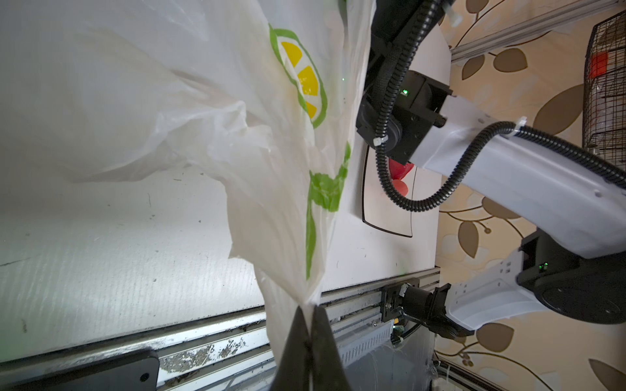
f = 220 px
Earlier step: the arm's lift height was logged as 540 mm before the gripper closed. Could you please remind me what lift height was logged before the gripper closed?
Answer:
The logged lift height was 540 mm.
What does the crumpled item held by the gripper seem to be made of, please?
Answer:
It seems to be made of thin plastic.
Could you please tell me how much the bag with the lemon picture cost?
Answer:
I can't tell from the photo.
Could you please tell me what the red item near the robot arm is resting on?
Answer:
The red item is resting on a white plate with a dark rim.
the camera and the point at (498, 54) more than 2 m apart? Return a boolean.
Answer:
false
